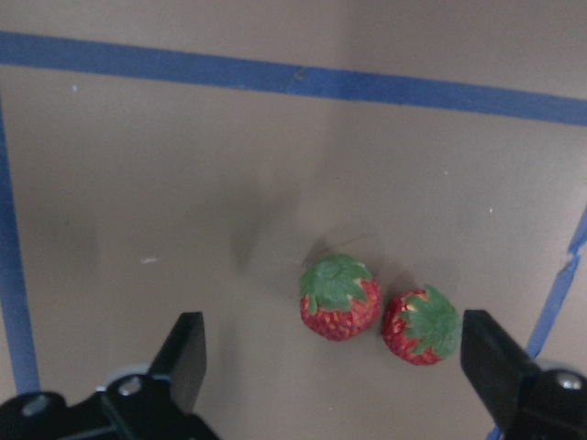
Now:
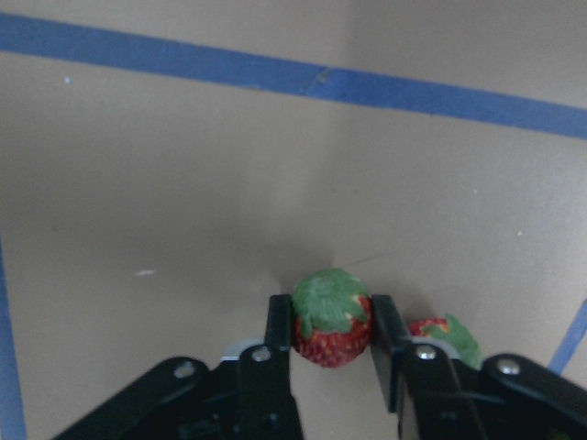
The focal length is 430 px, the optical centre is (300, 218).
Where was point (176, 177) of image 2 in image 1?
[174, 171]
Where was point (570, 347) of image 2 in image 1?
[549, 318]
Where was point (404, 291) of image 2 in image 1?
[387, 269]
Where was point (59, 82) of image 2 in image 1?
[67, 91]
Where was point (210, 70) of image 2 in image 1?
[200, 74]
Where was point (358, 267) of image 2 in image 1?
[343, 248]
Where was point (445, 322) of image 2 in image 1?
[424, 292]
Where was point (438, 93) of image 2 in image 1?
[405, 84]
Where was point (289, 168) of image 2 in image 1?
[275, 158]
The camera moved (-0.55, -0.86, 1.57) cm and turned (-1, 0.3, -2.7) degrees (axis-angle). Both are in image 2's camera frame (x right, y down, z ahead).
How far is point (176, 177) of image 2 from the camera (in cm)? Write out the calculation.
Same point in image 1: (174, 171)
Lens distortion: small
Without the rotation = (174, 171) rotated by (1, -0.3, 2.7) degrees = (174, 157)
Disparity in y = 157 − 177 = -20 px
Pixels from centre = 157 − 218 = -61 px
Depth = (focal length × move down − pixels from centre × move ahead) ÷ disparity = (430 × (-0.86) − (-61) × 1.57) ÷ (-20) = (-369.8 − (-95.77)) ÷ (-20) = -274.03 ÷ (-20) = 13.7 cm
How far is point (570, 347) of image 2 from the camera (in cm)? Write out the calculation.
Same point in image 1: (549, 318)
Lens distortion: small
Without the rotation = (549, 318) rotated by (1, -0.3, 2.7) degrees = (540, 321)
Disparity in x = 540 − 570 = -30 px
Pixels from centre = 540 − 300 = 240 px
Depth = (focal length × move right − pixels from centre × move ahead) ÷ disparity = (430 × (-0.55) − 240 × 1.57) ÷ (-30) = (-236.5 − 376.8) ÷ (-30) = -613.3 ÷ (-30) = 20.4 cm
